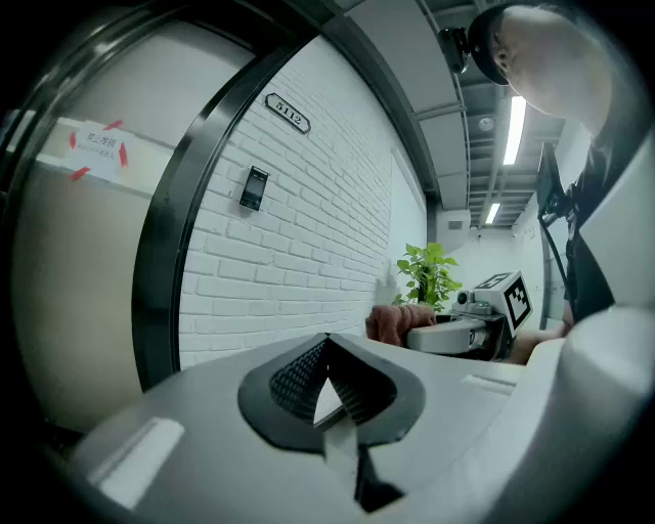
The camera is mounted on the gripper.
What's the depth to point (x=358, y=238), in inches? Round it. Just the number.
40

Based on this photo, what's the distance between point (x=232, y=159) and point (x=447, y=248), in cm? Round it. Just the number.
452

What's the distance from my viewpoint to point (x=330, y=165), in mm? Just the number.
790

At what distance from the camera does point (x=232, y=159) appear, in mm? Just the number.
428

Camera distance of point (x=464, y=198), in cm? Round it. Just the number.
258

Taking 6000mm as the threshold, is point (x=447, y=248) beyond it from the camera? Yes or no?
no

